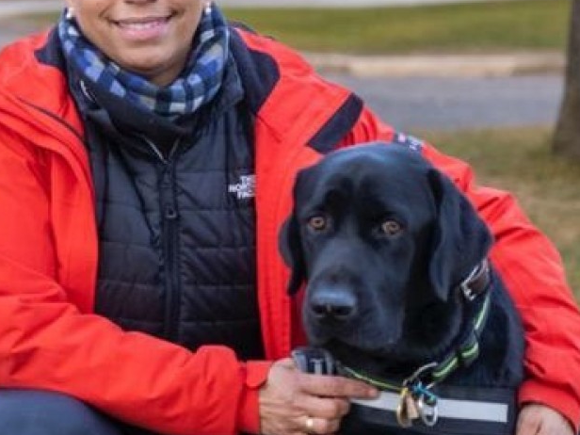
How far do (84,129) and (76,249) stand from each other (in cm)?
23

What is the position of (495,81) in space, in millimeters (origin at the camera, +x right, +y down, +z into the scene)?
(1623, -1073, 15619)

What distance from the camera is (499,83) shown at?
15.5 m

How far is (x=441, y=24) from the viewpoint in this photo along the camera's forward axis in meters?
18.4

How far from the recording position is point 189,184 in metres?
3.71

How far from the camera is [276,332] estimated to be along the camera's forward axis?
3.69 m

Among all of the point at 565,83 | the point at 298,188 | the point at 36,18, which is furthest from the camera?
the point at 36,18

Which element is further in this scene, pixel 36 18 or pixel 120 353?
pixel 36 18

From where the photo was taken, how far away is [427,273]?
3250 mm

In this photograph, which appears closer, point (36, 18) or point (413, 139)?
point (413, 139)

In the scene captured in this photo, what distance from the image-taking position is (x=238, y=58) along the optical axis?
3852mm

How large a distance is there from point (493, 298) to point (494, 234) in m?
0.23

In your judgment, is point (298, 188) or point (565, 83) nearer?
point (298, 188)

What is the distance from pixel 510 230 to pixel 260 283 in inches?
19.1

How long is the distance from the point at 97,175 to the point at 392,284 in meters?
0.73

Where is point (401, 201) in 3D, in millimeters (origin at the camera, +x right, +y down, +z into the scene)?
(180, -25, 3200)

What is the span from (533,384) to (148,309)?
727mm

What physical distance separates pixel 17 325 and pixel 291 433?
0.52 metres

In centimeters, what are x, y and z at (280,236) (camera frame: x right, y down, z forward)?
(-2, 3, 342)

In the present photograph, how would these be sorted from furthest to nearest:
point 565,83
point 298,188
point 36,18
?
point 36,18, point 565,83, point 298,188

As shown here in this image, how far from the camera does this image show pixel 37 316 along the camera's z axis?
138 inches

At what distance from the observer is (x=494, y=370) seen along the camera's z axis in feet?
11.4

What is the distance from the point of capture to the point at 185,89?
144 inches
